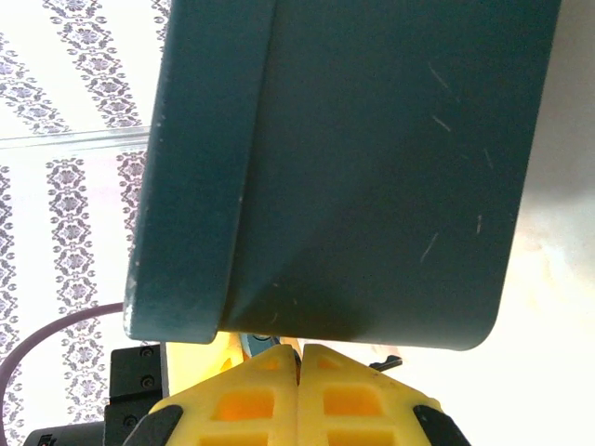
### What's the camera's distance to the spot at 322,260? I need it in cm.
6.9cm.

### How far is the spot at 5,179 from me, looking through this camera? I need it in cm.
71.8cm.

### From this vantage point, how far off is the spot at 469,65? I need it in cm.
7.1cm.

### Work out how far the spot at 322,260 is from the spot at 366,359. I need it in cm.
20.3cm.

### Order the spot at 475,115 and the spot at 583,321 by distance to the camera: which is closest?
The spot at 475,115.

